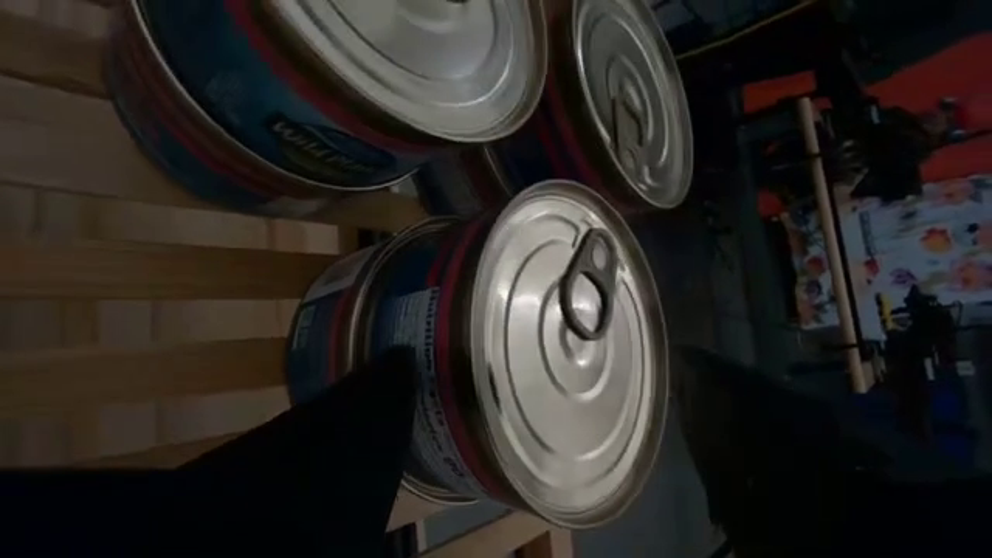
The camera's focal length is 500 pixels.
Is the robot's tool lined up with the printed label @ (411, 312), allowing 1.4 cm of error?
nope

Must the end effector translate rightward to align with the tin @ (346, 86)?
nope

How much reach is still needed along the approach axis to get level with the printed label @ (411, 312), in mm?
8

